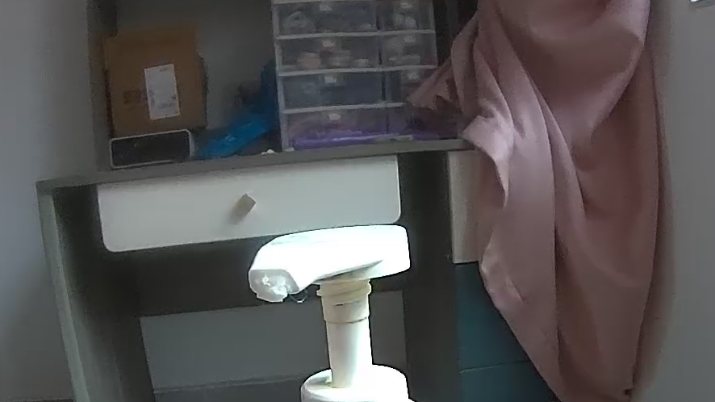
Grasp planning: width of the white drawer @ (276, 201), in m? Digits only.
0.135
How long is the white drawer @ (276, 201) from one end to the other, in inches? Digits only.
24.1
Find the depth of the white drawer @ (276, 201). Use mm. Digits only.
1212
